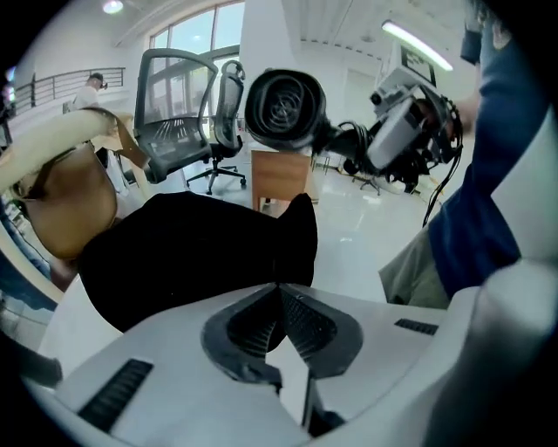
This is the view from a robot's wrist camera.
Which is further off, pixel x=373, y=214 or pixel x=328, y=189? That's pixel x=328, y=189.
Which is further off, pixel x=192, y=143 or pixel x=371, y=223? That's pixel x=371, y=223.
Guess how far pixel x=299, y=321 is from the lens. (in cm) Roughly 7.7 cm.
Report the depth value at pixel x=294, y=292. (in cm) The camera is 9.0 cm from pixel x=294, y=292.
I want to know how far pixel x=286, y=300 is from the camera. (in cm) Maybe 9.2 cm.
